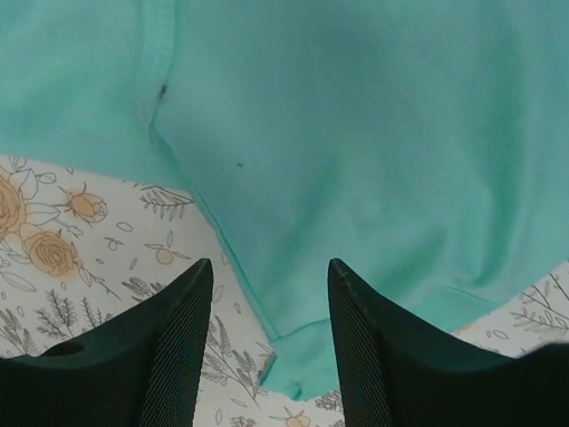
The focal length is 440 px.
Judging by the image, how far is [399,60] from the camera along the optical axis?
169 millimetres

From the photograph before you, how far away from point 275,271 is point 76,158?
0.366 ft

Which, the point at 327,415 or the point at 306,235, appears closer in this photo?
the point at 306,235

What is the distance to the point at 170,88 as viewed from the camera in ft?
0.595

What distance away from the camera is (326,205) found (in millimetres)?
199

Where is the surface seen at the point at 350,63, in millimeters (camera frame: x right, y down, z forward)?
(26, -59, 172)

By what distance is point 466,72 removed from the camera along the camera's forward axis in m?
0.168

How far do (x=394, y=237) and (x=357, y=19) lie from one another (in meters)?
0.091

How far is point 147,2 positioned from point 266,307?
0.142 metres

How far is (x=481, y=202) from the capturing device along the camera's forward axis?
18.6 centimetres

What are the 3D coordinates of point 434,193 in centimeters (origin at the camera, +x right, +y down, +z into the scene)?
(6.3, -0.8, 18.7)

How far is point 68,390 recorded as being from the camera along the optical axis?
4.6 cm

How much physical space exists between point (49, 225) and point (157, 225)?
0.060 meters

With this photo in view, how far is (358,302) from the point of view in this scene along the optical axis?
0.338ft

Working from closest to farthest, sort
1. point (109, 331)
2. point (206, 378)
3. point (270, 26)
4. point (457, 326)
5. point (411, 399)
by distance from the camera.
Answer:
point (411, 399) → point (109, 331) → point (270, 26) → point (457, 326) → point (206, 378)

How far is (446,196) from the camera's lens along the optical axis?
7.35 inches

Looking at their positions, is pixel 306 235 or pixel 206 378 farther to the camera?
pixel 206 378

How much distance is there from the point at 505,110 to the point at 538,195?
0.039 m

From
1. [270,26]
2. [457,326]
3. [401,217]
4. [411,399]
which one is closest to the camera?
[411,399]

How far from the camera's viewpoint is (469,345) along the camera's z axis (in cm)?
8.0

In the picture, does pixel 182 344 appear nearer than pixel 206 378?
Yes

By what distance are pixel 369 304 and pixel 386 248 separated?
100 mm

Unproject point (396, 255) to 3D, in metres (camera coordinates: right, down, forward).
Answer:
(0.050, 0.019, 0.198)
